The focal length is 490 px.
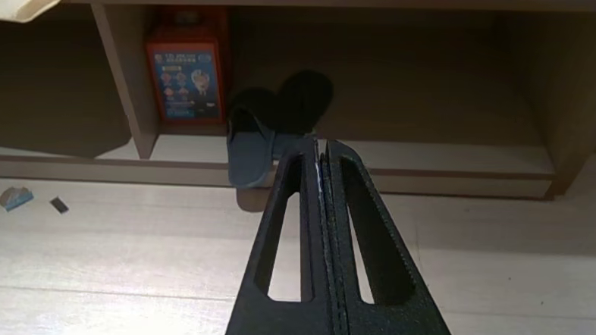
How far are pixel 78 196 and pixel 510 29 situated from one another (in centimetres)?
106.0

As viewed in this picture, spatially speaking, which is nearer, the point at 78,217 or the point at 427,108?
the point at 78,217

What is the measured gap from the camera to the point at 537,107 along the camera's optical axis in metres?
1.046

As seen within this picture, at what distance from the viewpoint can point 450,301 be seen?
86.0cm

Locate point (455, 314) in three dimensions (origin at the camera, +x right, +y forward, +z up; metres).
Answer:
(0.265, 0.844, -0.248)

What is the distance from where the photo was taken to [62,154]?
38.64 inches

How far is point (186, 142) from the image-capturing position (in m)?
1.008

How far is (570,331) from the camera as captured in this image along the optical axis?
82.8 centimetres

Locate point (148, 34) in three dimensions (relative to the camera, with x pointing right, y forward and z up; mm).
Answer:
(-286, 934, 254)

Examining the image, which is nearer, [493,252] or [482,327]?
[482,327]

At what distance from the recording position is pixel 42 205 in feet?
3.243

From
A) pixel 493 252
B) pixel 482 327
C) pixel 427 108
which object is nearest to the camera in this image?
pixel 482 327

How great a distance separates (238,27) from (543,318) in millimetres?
938

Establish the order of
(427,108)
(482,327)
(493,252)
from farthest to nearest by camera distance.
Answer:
(427,108) → (493,252) → (482,327)

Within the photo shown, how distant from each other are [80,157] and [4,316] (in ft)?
1.070

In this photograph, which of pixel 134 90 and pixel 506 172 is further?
pixel 506 172

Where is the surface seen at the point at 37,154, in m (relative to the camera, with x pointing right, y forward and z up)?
(-0.531, 0.981, 0.028)

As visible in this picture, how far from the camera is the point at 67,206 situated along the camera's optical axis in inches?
38.95

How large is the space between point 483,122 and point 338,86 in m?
0.319

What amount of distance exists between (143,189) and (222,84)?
0.276 m

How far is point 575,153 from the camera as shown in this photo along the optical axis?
914 mm

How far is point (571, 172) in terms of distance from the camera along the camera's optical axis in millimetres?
948

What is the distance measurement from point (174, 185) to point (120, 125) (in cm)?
17.3
